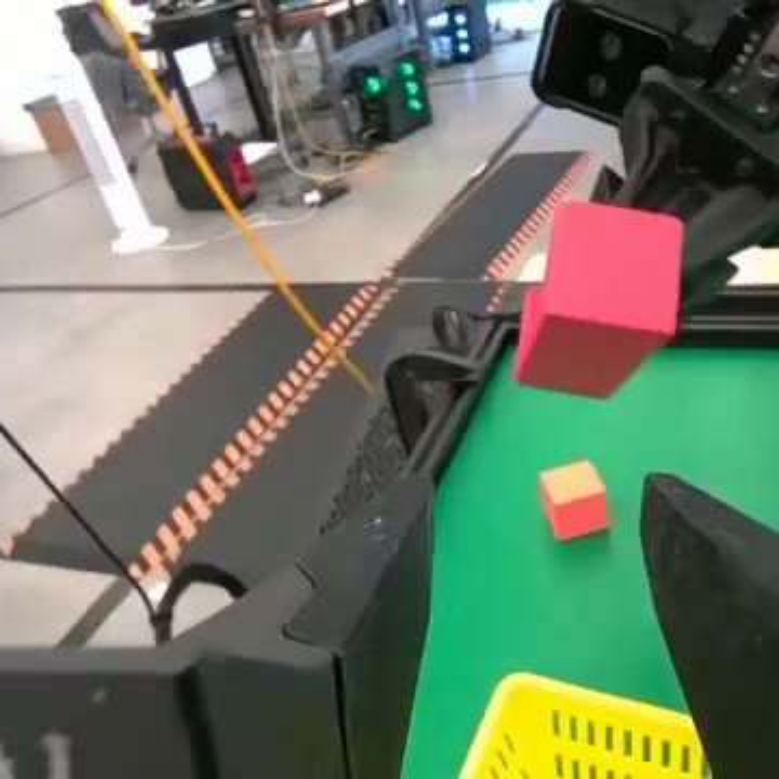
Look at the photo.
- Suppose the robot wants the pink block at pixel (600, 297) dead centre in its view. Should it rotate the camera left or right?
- right
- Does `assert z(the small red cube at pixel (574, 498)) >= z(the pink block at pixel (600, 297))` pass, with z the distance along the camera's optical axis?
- yes
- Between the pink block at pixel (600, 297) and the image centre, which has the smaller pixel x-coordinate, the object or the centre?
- the centre
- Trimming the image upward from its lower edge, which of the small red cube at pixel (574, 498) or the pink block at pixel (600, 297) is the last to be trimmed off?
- the pink block
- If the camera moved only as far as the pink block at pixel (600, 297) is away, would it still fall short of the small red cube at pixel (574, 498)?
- yes
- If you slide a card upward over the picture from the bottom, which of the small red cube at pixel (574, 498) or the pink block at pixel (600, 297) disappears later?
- the pink block
